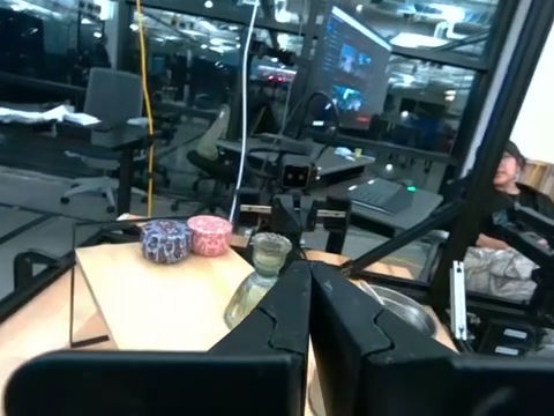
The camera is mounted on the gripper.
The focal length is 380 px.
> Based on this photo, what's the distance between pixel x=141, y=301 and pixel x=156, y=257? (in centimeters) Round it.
8
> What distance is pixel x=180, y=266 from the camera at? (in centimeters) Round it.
46
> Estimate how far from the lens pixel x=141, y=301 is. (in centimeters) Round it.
38
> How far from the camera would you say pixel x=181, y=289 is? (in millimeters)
411
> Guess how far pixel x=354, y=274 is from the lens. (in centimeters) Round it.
81
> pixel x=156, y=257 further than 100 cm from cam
no
